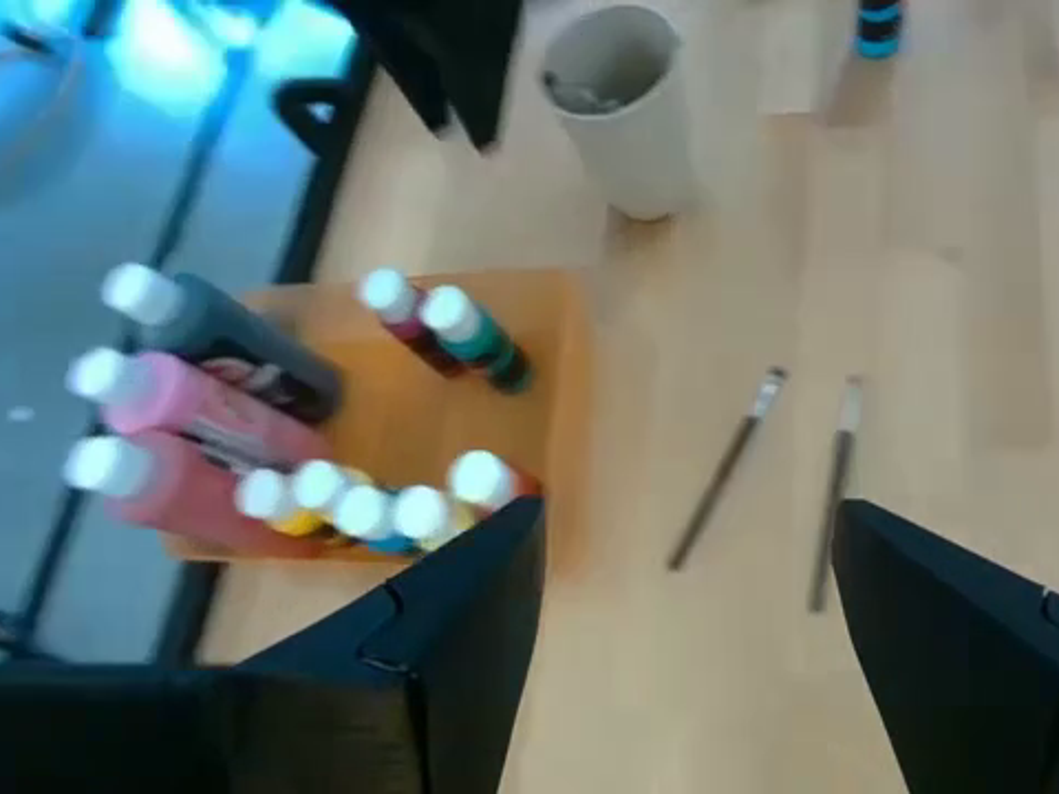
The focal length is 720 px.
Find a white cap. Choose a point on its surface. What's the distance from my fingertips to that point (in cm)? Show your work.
Where the fingertips would meet: at (688, 528), depth ~ 11.0 cm
White cap: at (142, 294), depth ~ 38.0 cm
Ahead = object depth - fingertip depth = 38.0 - 11.0 = 27.0 cm
Right of the fingertips ~ -26.8 cm
Down from the fingertips ~ -7.8 cm
Total distance = sqrt(ahead**2 + right**2 + down**2) = sqrt(27.0**2 + (-26.8)**2 + (-7.8)**2) = 38.8 cm
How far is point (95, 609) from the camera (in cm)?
152.0
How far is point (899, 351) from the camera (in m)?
0.43
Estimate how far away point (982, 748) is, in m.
0.07
